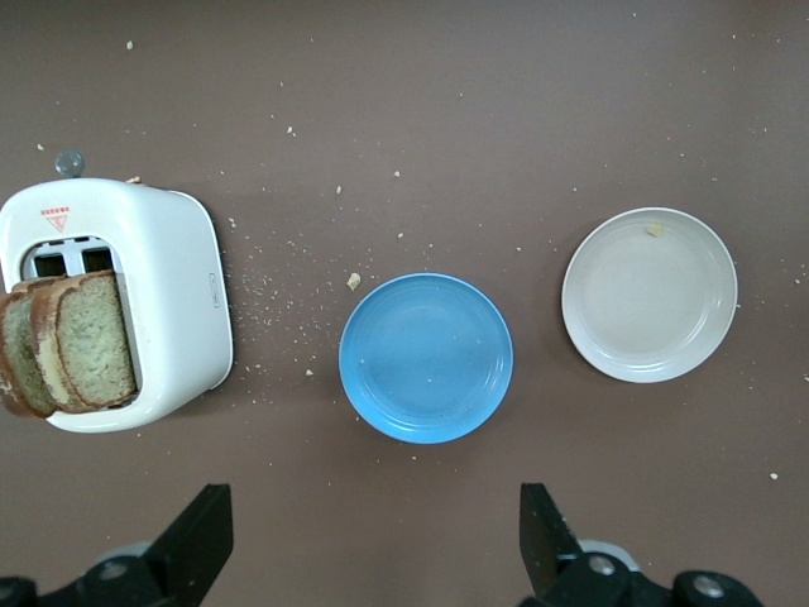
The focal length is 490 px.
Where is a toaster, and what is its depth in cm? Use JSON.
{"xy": [68, 226], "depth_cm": 40.6}
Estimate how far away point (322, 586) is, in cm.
61.3
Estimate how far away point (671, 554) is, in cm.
60.1
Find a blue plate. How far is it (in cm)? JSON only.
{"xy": [425, 344], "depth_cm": 57.1}
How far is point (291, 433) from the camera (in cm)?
59.1
